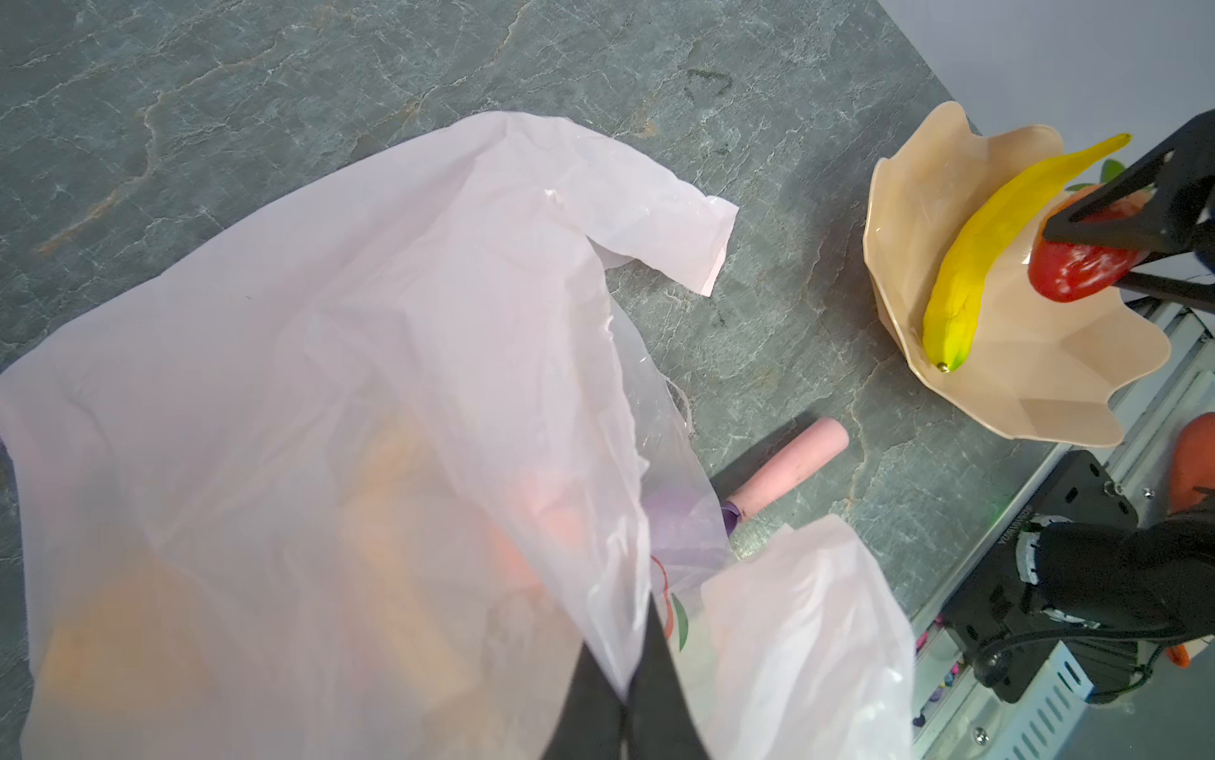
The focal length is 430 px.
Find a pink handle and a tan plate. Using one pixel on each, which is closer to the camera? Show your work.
Pink handle: pixel (820, 441), depth ≈ 29.5 cm
Tan plate: pixel (1040, 375), depth ≈ 33.7 cm
Compare the depths: 29.5 < 33.7
Closer to the camera: pink handle
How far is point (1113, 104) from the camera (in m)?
0.39
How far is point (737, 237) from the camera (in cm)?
34.4
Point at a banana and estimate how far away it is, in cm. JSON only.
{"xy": [951, 318], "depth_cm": 31.8}
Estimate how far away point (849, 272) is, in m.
0.36
